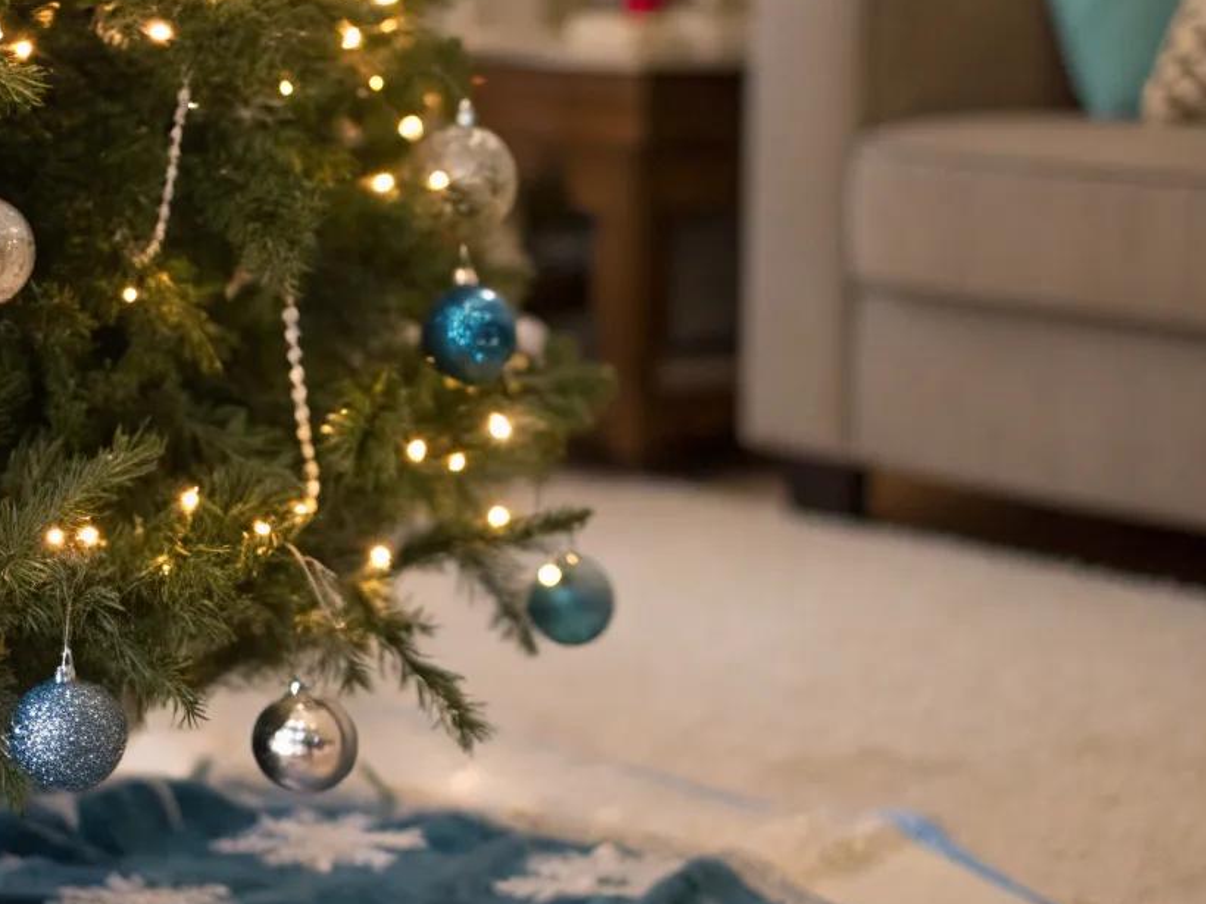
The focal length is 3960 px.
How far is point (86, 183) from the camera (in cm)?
266.2
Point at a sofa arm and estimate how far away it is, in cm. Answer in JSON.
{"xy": [836, 90], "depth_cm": 401.8}
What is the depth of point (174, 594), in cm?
253.6
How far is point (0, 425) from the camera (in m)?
2.61
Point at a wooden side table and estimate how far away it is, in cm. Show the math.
Pixel: (637, 218)
Endpoints: (583, 50), (691, 449)
Span in pixels = √((691 - 583)² + (449 - 50)²) = 413 px
Real span ≈ 45.2 cm
Depth = focal length × real span / span in pixels = 3960 × 45.2 / 413 = 433.4 cm
